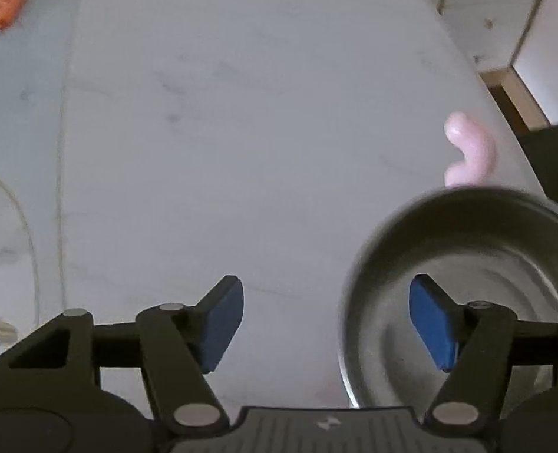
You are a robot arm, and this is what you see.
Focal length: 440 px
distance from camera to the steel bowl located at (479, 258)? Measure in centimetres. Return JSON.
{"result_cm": 18.5}
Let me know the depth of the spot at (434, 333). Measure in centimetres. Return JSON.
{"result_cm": 10.9}
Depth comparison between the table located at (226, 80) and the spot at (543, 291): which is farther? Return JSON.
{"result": "table located at (226, 80)"}
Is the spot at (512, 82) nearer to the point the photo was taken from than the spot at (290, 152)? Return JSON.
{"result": false}
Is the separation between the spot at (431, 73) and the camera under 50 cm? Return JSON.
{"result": true}
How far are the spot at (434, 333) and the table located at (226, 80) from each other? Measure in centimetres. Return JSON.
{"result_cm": 24.6}
